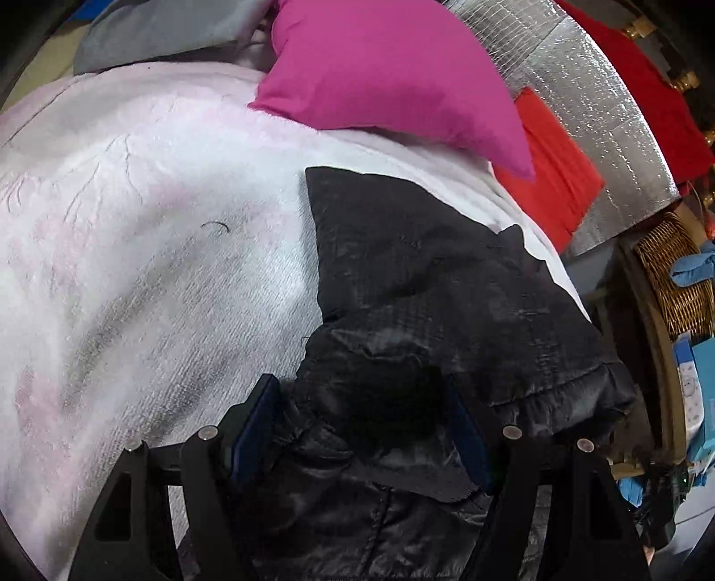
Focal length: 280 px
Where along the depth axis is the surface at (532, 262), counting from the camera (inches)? 13.7 in
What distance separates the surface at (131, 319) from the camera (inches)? 4.1 in
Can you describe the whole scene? A dark, shiny padded garment lies bunched up on a whitish blanket with faint pink patches, and black gripper parts reach in from the bottom edge. Grey, magenta and orange-red cushions or fabric sit along the far side, near a silvery reflective sheet. On the right there is a woven wicker item among various blue and white things.
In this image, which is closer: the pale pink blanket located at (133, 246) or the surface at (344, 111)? the pale pink blanket located at (133, 246)
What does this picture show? It shows a dark padded garment lying crumpled on a pale, fuzzy blanket, with the black jaws of a gripper in the foreground.
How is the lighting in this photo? The light is uneven, with the pale blanket bright and the dark garment in deep shadow.
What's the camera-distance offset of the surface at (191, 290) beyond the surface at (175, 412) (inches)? 0.9 in
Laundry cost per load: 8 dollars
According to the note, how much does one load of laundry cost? 8 dollars
